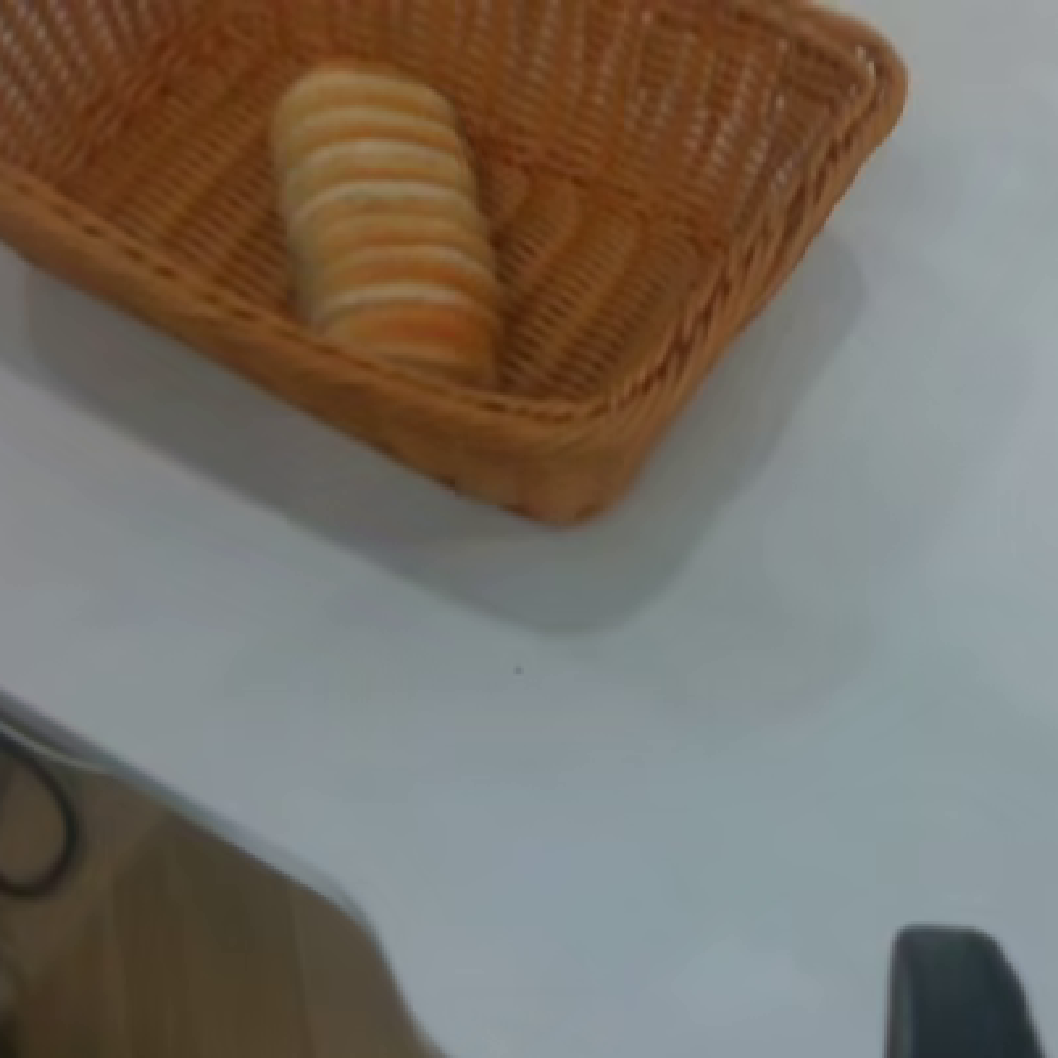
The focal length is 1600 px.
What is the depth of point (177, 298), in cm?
44.3
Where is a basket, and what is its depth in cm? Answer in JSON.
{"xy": [654, 396], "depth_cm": 41.9}
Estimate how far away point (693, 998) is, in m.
0.437
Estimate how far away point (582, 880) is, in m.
0.453
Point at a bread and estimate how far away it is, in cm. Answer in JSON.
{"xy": [393, 225], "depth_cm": 49.4}
